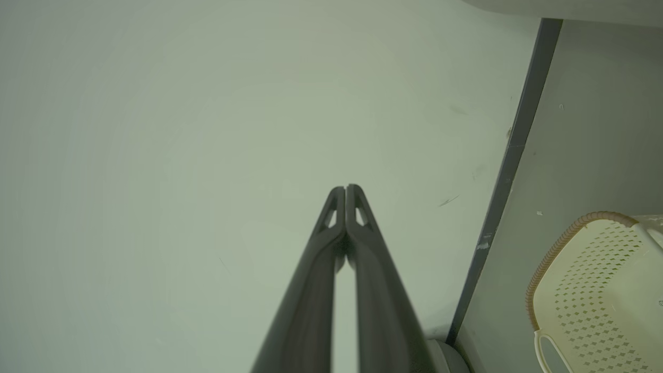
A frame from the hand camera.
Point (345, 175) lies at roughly 56.2 centimetres from the camera.
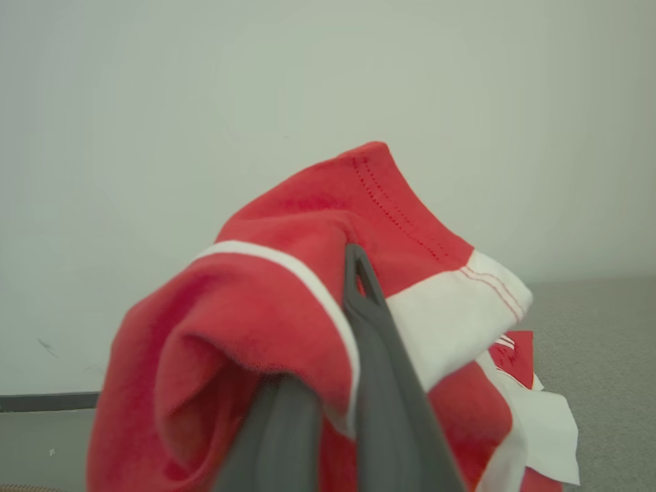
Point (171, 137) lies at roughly 56.1 centimetres from the camera.
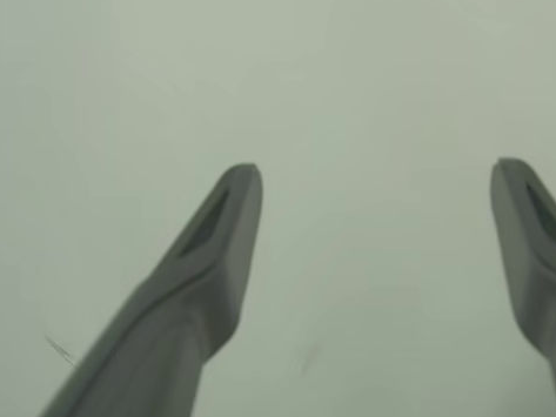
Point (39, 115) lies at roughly 42.7 centimetres from the camera.
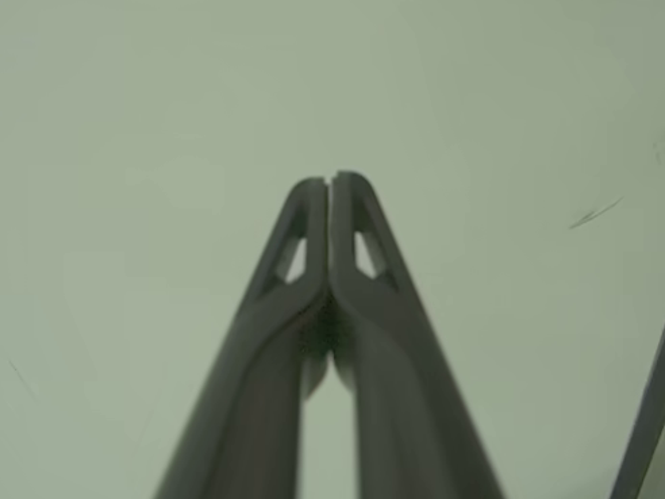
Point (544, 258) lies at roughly 63.0 centimetres from the camera.
